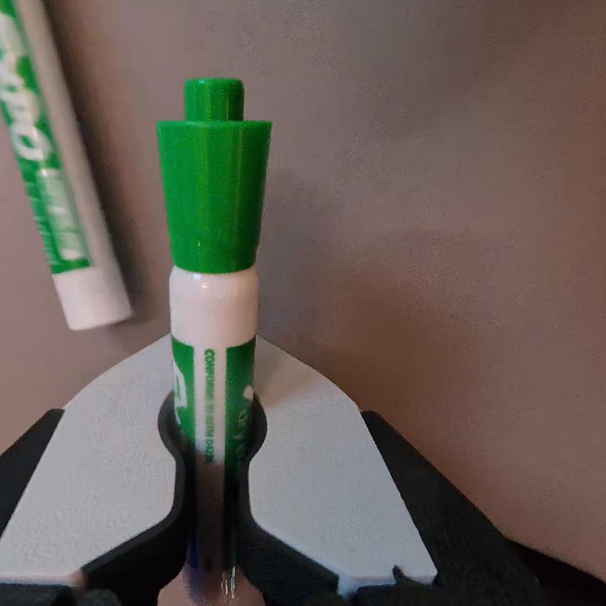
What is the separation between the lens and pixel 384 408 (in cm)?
17.0

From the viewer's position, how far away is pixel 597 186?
181 millimetres

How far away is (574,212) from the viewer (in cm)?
18.0

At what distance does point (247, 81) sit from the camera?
5.41 inches

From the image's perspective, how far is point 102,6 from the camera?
0.122 meters

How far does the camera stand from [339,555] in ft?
0.209

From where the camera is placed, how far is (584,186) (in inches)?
7.07

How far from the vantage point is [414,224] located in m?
0.162

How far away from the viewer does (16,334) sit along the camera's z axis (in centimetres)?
12.3
